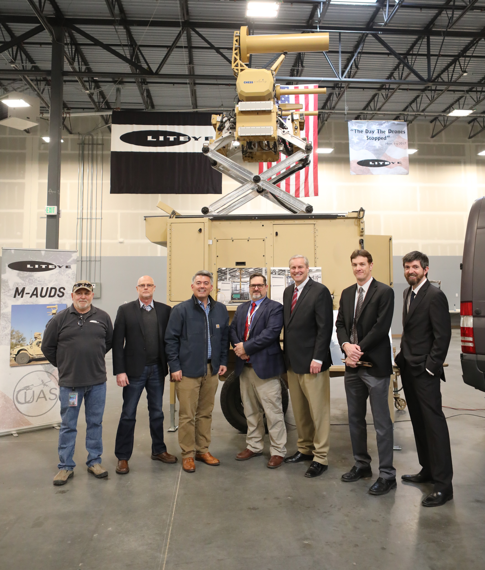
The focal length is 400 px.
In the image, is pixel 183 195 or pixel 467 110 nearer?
pixel 467 110

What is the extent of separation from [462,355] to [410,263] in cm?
112

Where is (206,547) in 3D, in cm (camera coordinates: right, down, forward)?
(-22, 160, 247)

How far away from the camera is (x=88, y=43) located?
10391 millimetres

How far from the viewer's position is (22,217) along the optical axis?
14.0 m

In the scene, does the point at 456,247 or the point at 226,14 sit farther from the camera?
the point at 456,247

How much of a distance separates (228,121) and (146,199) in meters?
10.1

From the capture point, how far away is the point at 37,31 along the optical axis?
9.29m

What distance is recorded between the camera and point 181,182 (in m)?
9.41

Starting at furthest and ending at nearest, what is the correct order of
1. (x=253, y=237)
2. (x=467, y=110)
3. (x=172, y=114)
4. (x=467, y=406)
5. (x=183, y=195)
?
(x=183, y=195)
(x=467, y=110)
(x=172, y=114)
(x=467, y=406)
(x=253, y=237)

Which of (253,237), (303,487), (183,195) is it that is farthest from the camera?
(183,195)

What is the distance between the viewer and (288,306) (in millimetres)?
3787

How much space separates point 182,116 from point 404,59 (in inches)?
251

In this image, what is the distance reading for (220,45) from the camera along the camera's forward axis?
35.1ft

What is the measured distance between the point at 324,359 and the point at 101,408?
204 centimetres

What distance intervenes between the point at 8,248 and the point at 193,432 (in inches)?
118

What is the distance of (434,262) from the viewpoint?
15117 mm

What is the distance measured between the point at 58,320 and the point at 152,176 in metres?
6.40

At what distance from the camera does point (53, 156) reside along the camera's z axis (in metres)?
8.73

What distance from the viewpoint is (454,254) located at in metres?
15.3

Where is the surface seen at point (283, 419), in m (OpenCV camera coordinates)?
(0.48, 1.56, 4.68)

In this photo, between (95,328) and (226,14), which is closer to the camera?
(95,328)

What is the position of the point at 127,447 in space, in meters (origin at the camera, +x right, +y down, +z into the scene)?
(-1.05, 1.49, 3.70)
